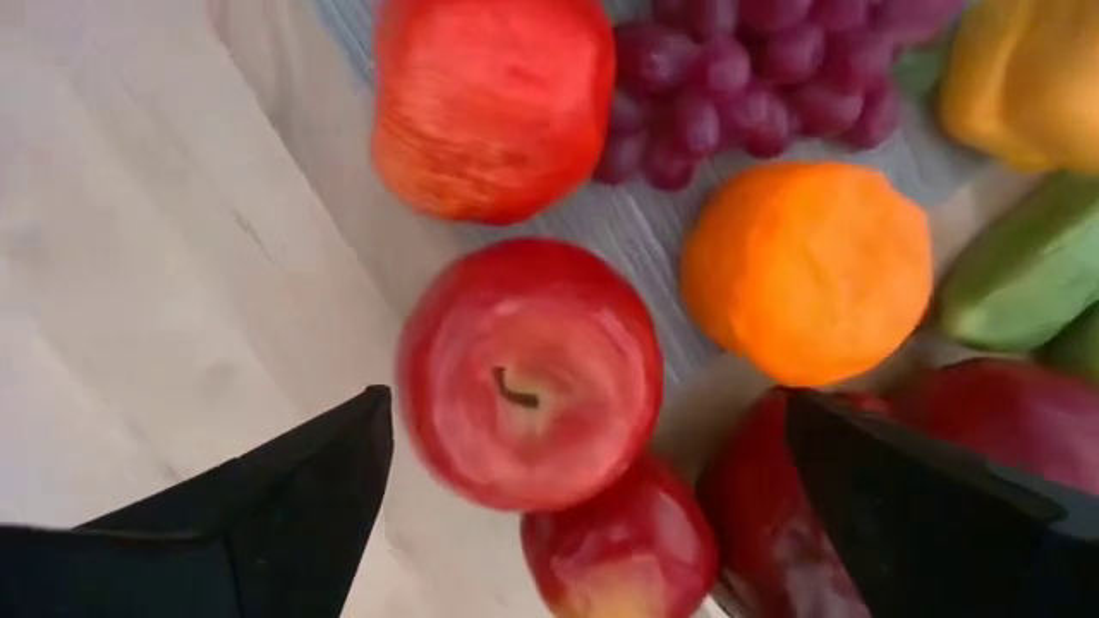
Does the red apple @ (528,373) have a width larger than 4.2cm?
yes
So how far away from us is the red apple @ (528,373) in this picture? [centimeters]
around 13.6cm
